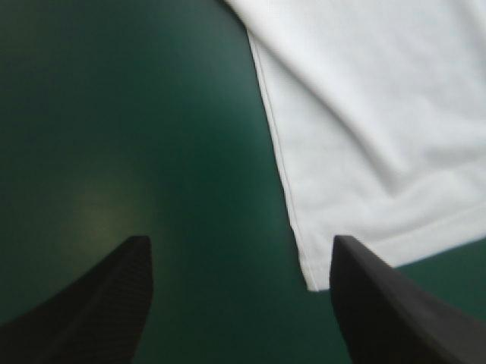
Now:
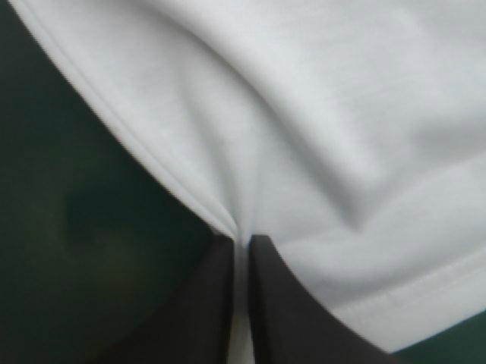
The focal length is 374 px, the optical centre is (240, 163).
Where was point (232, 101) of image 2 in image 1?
[339, 145]
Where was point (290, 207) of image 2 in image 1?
[361, 195]
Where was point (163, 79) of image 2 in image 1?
[309, 132]
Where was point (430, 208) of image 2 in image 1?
[429, 203]
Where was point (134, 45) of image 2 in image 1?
[298, 117]
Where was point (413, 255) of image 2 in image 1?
[420, 225]
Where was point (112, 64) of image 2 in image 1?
[288, 125]
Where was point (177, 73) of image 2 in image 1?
[315, 130]
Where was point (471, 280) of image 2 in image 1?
[449, 241]
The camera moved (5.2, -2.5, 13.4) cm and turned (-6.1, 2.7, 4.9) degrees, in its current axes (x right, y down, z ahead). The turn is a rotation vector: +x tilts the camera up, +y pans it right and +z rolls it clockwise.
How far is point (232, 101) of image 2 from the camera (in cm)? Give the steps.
Same point in image 1: (339, 145)
Lens distortion: small
Without the rotation = (339, 145) rotated by (6.1, -2.7, -4.9) degrees = (318, 98)
Shift in x = 318 − 232 = 86 px
Pixels from centre = 318 − 240 = 78 px
Depth = (focal length × move right − pixels from centre × move ahead) ÷ shift = (374 × 5.2 − 78 × 13.4) ÷ 86 = (1944.8 − 1045.2) ÷ 86 = 899.6 ÷ 86 = 10.5 cm
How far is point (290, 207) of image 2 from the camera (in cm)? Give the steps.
Same point in image 1: (361, 195)
Lens distortion: small
Without the rotation = (361, 195) rotated by (6.1, -2.7, -4.9) degrees = (342, 145)
Shift in y = 145 − 207 = -62 px
Pixels from centre = 145 − 163 = -18 px
Depth = (focal length × move down − pixels from centre × move ahead) ÷ shift = (374 × (-2.5) − (-18) × 13.4) ÷ (-62) = (-935 − (-241.2)) ÷ (-62) = -693.8 ÷ (-62) = 11.2 cm
